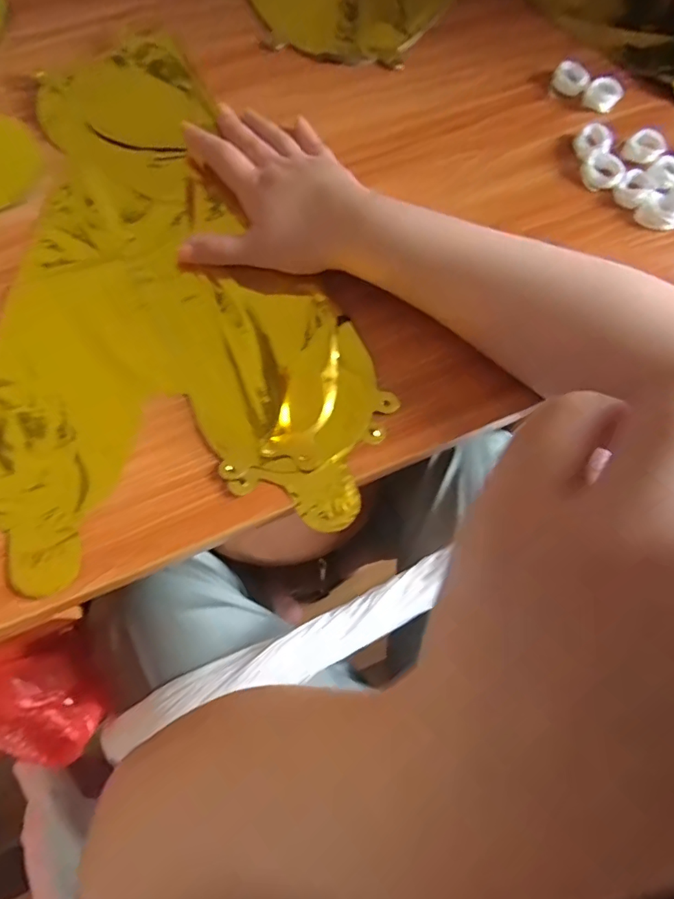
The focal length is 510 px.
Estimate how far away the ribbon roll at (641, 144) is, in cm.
41.2
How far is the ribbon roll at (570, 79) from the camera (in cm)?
43.9
